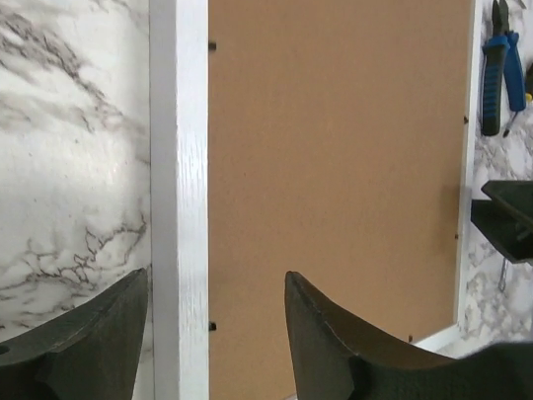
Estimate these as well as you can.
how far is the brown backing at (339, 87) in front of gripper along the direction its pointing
0.156 m

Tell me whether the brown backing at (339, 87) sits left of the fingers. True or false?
false

